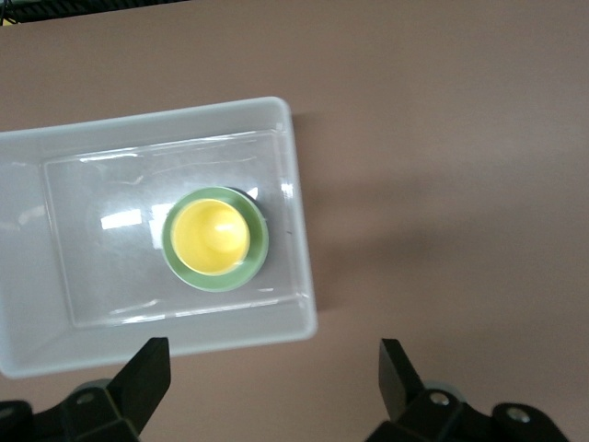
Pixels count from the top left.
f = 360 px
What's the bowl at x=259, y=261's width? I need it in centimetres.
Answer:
roughly 11.6 centimetres
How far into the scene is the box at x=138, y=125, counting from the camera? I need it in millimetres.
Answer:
Close to 361 millimetres.
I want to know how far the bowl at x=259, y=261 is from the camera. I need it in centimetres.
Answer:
It's 39.6 centimetres away.
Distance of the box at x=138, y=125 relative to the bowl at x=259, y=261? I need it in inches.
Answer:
Straight line: 7.4 inches.
